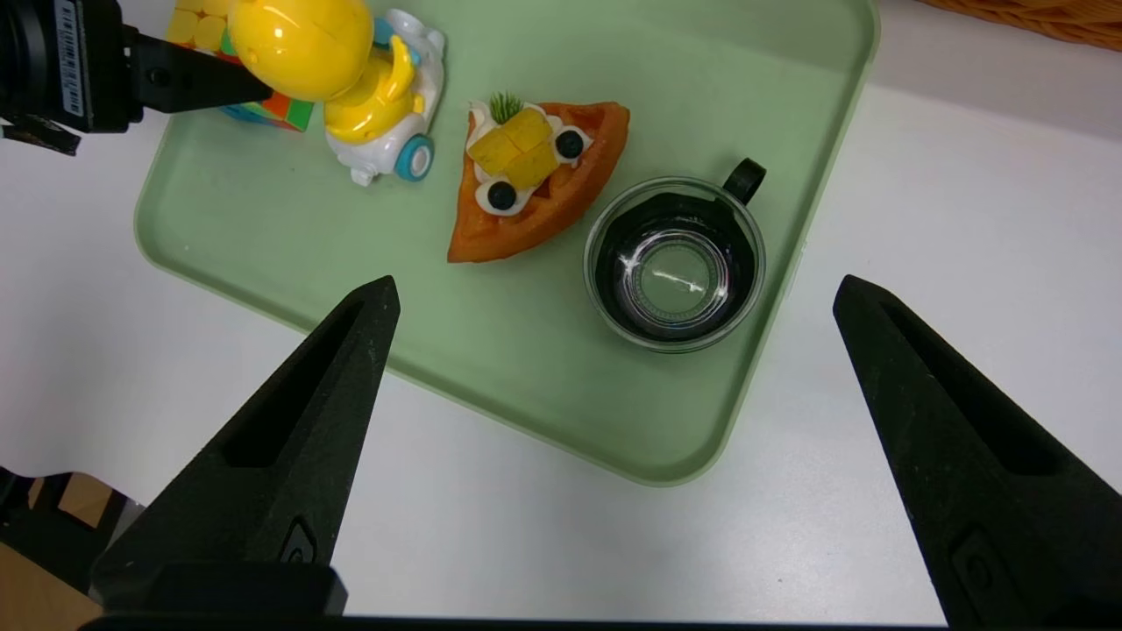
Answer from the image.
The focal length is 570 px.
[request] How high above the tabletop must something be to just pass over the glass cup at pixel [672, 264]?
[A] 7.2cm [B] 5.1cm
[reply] [B]
